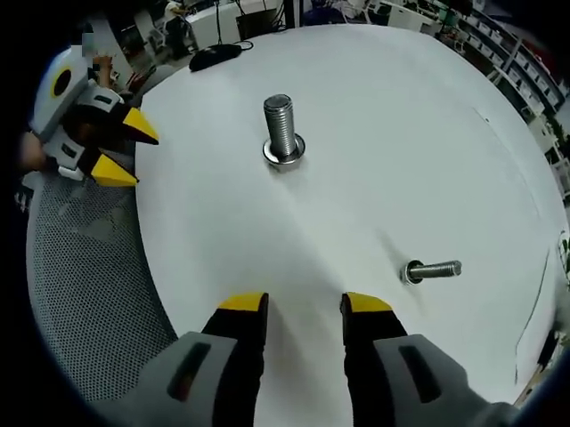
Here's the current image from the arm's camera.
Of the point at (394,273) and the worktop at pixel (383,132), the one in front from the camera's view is the point at (394,273).
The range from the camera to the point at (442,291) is 0.122 m.
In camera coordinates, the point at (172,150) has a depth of 0.189 m.
